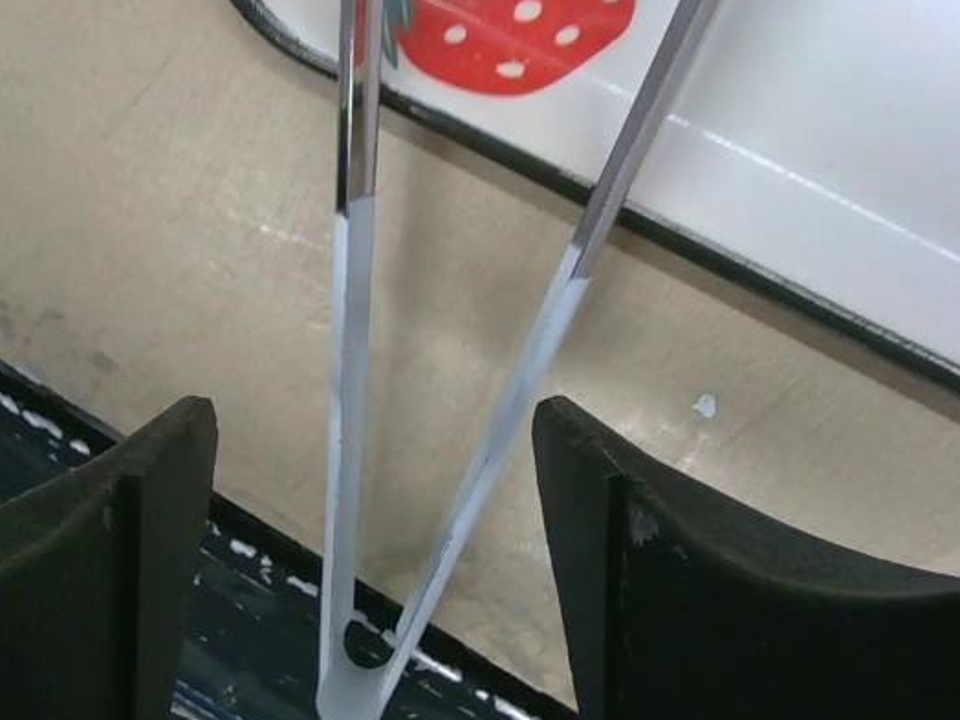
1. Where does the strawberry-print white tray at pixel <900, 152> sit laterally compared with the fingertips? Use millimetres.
Right 106 millimetres.
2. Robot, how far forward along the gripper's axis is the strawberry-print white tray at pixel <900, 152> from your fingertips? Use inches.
1.8 inches.
